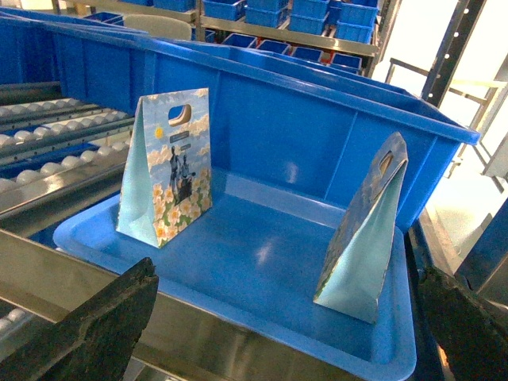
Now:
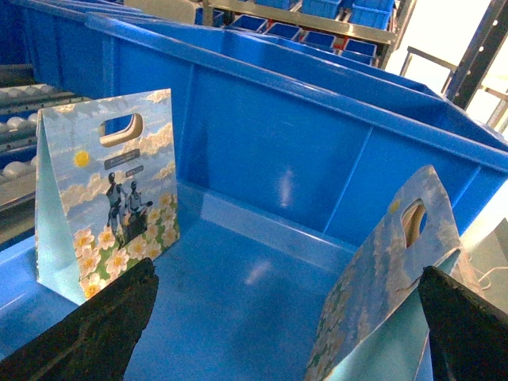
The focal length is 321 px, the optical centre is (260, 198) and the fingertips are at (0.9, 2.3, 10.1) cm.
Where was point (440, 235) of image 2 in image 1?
[398, 159]
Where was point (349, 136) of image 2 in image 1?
[340, 121]
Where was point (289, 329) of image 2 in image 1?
[304, 260]
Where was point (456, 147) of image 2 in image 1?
[420, 124]
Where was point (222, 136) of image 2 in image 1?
[241, 127]
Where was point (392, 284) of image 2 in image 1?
[375, 198]
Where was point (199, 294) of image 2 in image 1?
[233, 239]
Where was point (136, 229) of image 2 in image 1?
[185, 193]
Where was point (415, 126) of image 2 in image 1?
[389, 110]
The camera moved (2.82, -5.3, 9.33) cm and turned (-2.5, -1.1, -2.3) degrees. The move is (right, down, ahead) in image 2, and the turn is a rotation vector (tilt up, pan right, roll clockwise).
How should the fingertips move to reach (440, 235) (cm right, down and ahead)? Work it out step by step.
Match in image 1: (398, 159)
Lens distortion: small
Without the rotation = (398, 159) rotated by (2.5, 1.1, 2.3) degrees = (408, 150)
Shift in y = 150 − 235 = -85 px
Pixels from centre = 150 − 198 = -48 px
Depth = (focal length × move down − pixels from centre × move ahead) ÷ shift = (321 × (-5.3) − (-48) × 9.33) ÷ (-85) = (-1701.3 − (-447.84)) ÷ (-85) = -1253.46 ÷ (-85) = 14.7 cm
Right of the camera = (x − centre x) × depth ÷ focal length = (440 − 260) × 14.7 ÷ 321 = 8.2 cm
Down from the camera = (y − centre y) × depth ÷ focal length = (235 − 198) × 14.7 ÷ 321 = 1.7 cm
From the fingertips = (right, down, depth) − fingertips = (8.2, 1.7, 14.7) − (0.9, 2.3, 10.1) = (7.3, -0.6, 4.6) cm
Between the fingers? no
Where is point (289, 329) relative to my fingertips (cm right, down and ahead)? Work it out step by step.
Match in image 1: (304, 260)
Lens distortion: small
Without the rotation = (304, 260) rotated by (2.5, 1.1, 2.3) degrees = (308, 248)
Shift in y = 248 − 329 = -81 px
Pixels from centre = 248 − 198 = 50 px
Depth = (focal length × move down − pixels from centre × move ahead) ÷ shift = (321 × (-5.3) − 50 × 9.33) ÷ (-81) = (-1701.3 − 466.5) ÷ (-81) = -2167.8 ÷ (-81) = 26.8 cm
Right of the camera = (x − centre x) × depth ÷ focal length = (289 − 260) × 26.8 ÷ 321 = 2.4 cm
Down from the camera = (y − centre y) × depth ÷ focal length = (329 − 198) × 26.8 ÷ 321 = 10.9 cm
From the fingertips = (right, down, depth) − fingertips = (2.4, 10.9, 26.8) − (0.9, 2.3, 10.1) = (1.5, 8.6, 16.7) cm
Between the fingers? no
